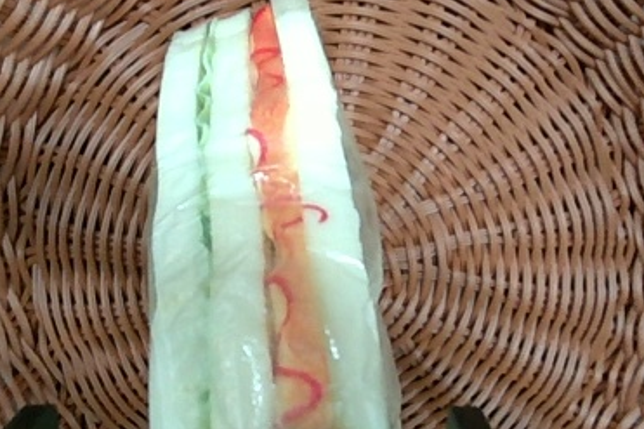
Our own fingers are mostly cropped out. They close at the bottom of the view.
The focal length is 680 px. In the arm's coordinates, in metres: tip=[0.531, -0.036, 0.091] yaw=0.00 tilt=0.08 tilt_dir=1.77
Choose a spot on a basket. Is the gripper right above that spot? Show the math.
Basket: pixel (578, 106)
Spot straight below the gripper: (258, 419)
Error right in the picture ≈ 0.105 m
Error up in the picture ≈ 0.077 m
Picture right, in the arm's axes = (cos(yaw), sin(yaw)) = (cos(0.00), sin(0.00)) = (1.000, 0.000)
Picture up, in the arm's axes = (-sin(yaw), cos(yaw)) = (0.000, 1.000)
Move = error right × picture right + error up × picture up = 0.105 × (1.000, 0.000) + 0.077 × (0.000, 1.000) = (0.105, 0.077) m
Target = tip + move = (0.531, -0.036) + (0.105, 0.077) = (0.636, 0.041) m
Distance to move = √(0.105² + 0.077²) = 0.130 m
Lined up (within 0.02 m)? 0.130 ≥ 0.02, so no
